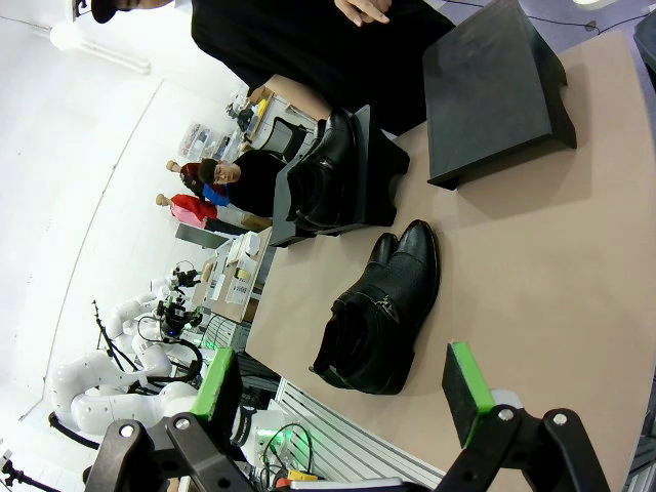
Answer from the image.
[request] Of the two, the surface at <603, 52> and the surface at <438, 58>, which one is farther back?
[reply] the surface at <438, 58>
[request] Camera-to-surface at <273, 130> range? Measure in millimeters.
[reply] roughly 4395 mm
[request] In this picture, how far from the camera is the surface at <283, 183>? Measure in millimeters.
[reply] roughly 1146 mm
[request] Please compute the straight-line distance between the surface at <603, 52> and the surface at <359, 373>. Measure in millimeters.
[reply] roughly 557 mm
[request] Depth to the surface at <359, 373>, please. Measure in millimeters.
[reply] roughly 477 mm
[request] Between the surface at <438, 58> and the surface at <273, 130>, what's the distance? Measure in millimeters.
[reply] roughly 4151 mm
